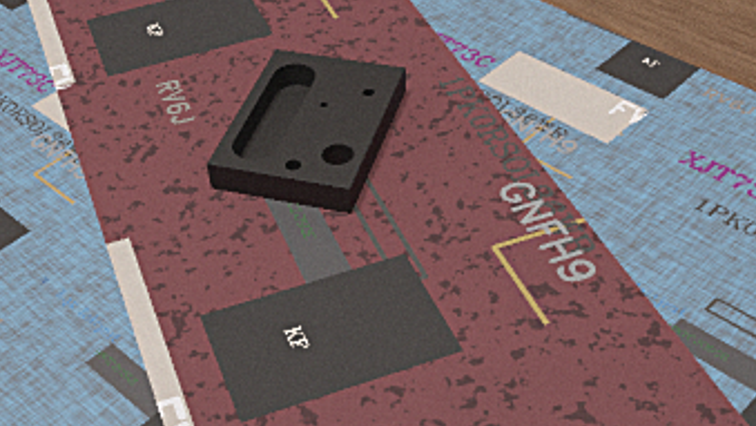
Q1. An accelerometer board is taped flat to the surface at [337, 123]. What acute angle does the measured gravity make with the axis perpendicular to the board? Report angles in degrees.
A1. around 0 deg

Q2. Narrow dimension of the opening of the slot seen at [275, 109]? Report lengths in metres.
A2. around 0.03 m

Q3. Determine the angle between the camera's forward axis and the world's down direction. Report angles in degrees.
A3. around 47 deg

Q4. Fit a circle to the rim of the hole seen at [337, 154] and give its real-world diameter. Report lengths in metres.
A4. around 0.02 m

